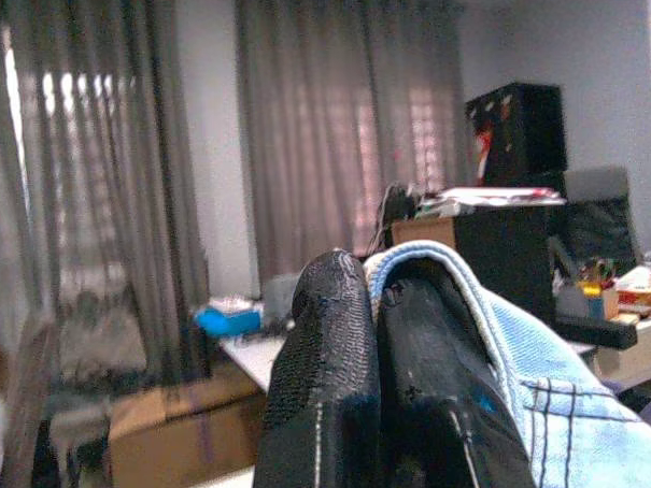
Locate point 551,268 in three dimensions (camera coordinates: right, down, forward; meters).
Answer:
(0.504, 0.055, 0.965)

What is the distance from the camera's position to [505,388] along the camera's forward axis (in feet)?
0.263

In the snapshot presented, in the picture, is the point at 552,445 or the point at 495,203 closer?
the point at 552,445

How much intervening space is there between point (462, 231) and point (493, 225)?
0.258ft

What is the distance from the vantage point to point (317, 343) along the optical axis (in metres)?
0.065

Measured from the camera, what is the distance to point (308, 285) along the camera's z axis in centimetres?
7.9

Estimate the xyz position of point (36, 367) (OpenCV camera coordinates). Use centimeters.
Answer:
(-72.6, 30.9, 109.4)

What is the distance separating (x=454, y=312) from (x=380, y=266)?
0.017 metres

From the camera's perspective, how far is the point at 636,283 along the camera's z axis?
1176 millimetres

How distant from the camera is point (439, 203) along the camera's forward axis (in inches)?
39.67

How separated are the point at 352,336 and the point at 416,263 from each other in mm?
29

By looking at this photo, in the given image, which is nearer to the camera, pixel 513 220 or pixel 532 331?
pixel 532 331

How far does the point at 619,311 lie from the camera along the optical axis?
1.139 m

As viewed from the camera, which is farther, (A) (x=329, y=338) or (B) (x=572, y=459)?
(B) (x=572, y=459)

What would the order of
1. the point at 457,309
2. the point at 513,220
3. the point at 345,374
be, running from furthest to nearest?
1. the point at 513,220
2. the point at 457,309
3. the point at 345,374

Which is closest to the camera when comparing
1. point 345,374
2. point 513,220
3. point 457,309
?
point 345,374

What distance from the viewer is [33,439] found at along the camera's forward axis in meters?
1.089

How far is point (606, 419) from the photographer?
0.100 meters

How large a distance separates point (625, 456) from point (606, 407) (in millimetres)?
10

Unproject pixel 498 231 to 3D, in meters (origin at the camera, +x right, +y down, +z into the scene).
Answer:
(0.362, -0.025, 0.908)

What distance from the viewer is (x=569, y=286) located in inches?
42.81

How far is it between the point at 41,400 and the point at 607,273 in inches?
58.83

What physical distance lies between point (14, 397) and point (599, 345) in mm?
1395
